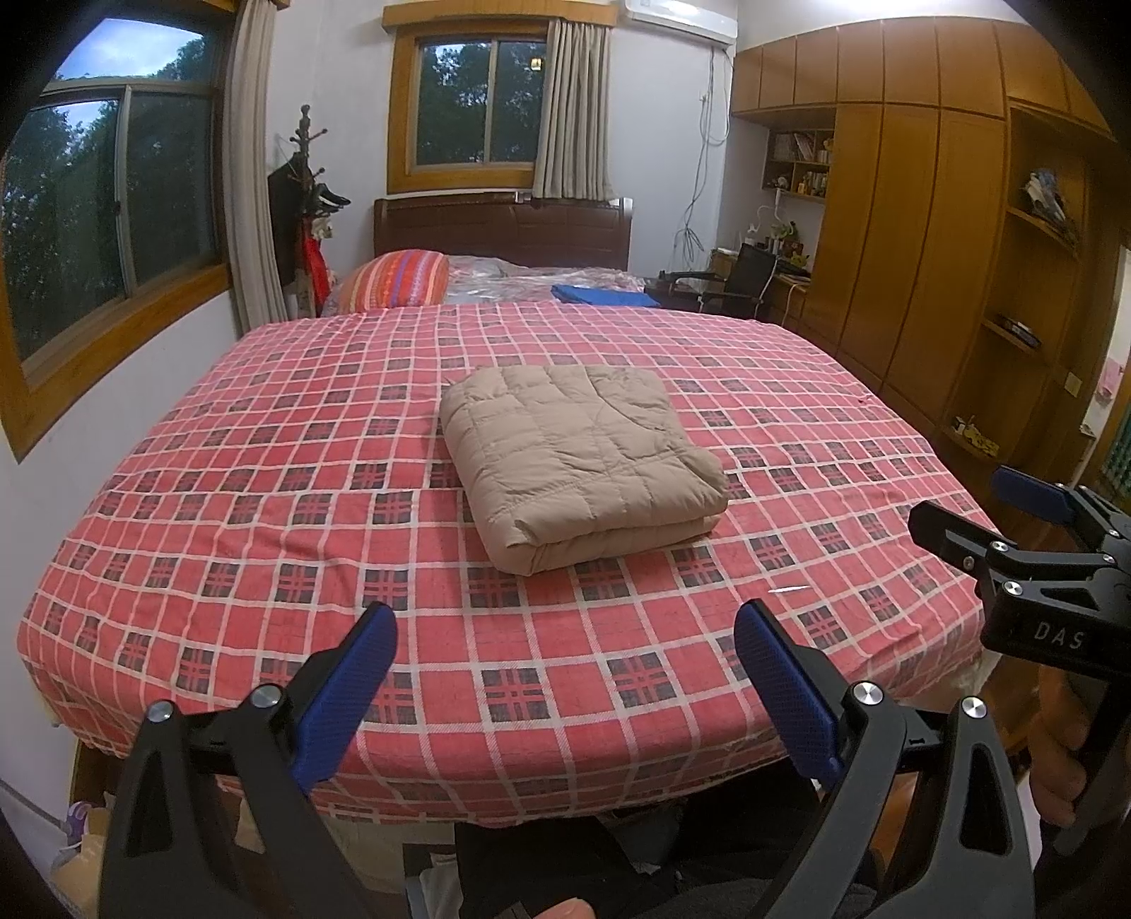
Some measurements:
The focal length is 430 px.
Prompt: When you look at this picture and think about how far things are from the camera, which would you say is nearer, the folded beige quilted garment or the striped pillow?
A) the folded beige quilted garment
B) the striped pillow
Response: A

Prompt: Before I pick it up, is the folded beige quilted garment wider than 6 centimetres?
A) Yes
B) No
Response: A

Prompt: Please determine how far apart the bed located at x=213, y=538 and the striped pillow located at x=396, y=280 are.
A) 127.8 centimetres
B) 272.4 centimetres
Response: A

